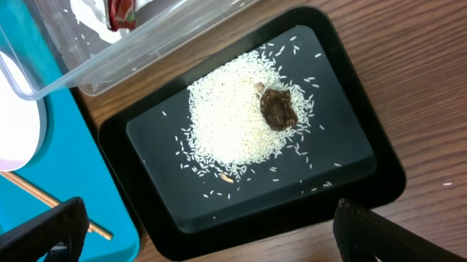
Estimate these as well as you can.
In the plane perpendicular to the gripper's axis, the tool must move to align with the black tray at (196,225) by 1.7cm left and 19.3cm down.
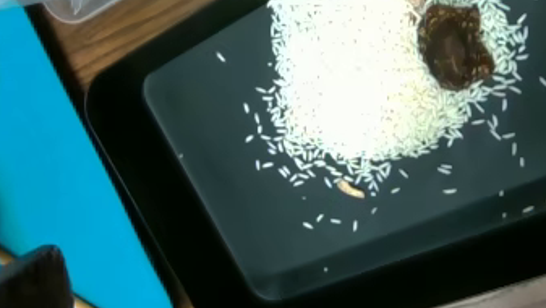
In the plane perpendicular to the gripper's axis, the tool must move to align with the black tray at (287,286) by 2.0cm left and 18.3cm down.
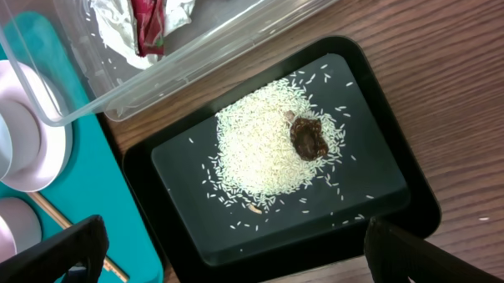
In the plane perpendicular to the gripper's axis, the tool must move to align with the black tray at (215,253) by 2.4cm left and 20.3cm down.
